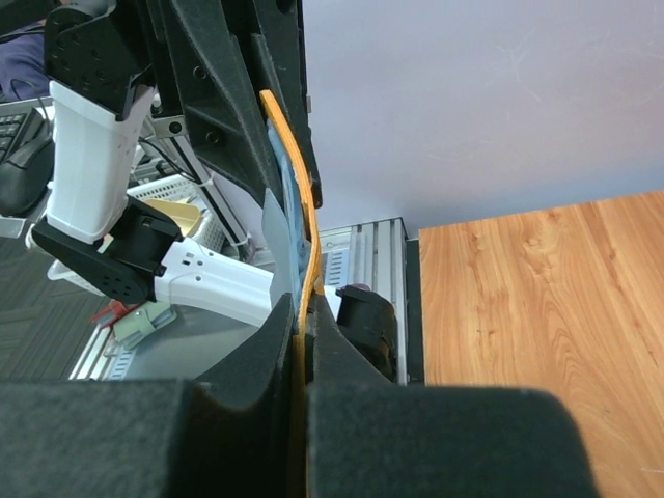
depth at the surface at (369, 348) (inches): 18
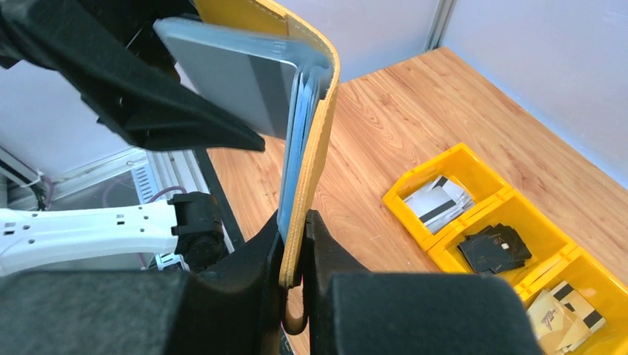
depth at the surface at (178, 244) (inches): 17
